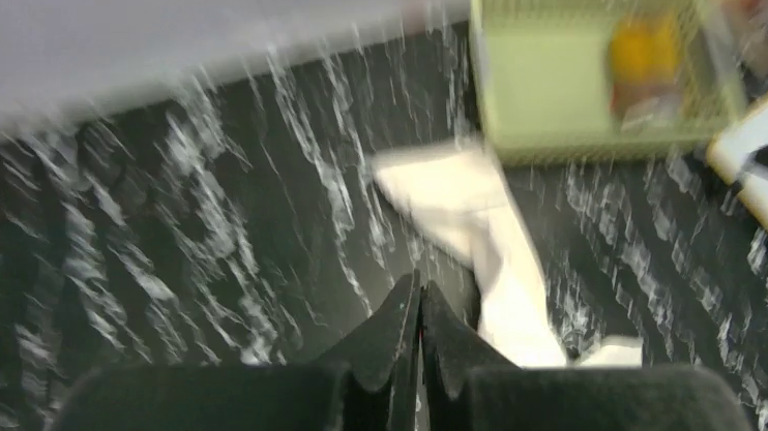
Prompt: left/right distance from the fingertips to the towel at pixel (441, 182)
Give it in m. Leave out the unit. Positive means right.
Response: 0.018

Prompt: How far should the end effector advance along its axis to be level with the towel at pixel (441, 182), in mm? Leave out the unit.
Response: 293

